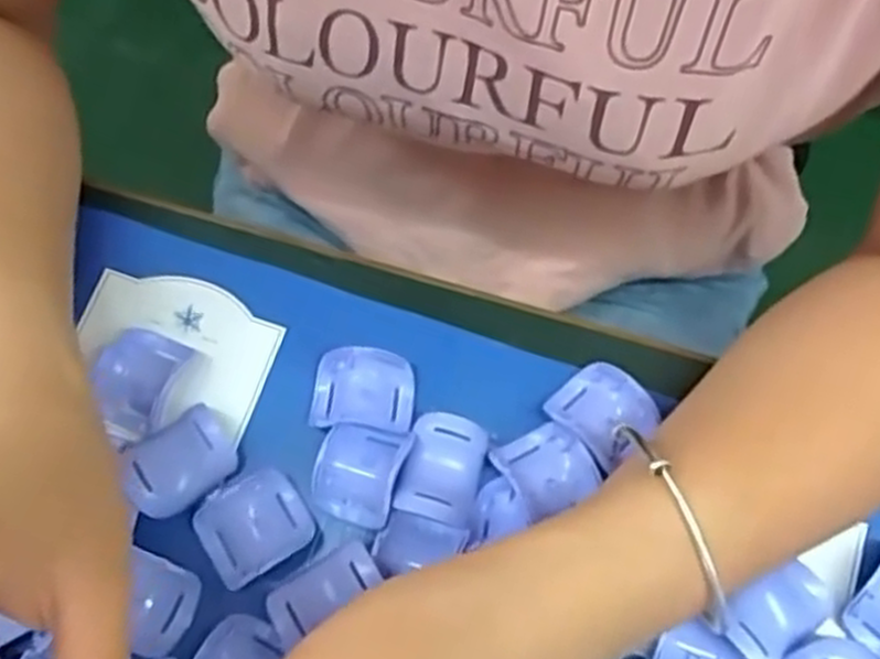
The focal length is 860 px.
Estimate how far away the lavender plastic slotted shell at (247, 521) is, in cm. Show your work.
Edges: (206, 553), (301, 497)
Physical span ≈ 4.0 cm
Apparent span = √((301 − 206)² + (553 − 497)²) = 110 px
Depth = focal length × physical span ÷ apparent span = 860 × 4.0 ÷ 110 = 31.3 cm
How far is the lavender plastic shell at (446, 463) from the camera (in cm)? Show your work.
Edges: (458, 415), (429, 518)
Physical span ≈ 3.9 cm
Apparent span = √((458 − 429)² + (518 − 415)²) = 107 px
Depth = focal length × physical span ÷ apparent span = 860 × 3.9 ÷ 107 = 31.3 cm
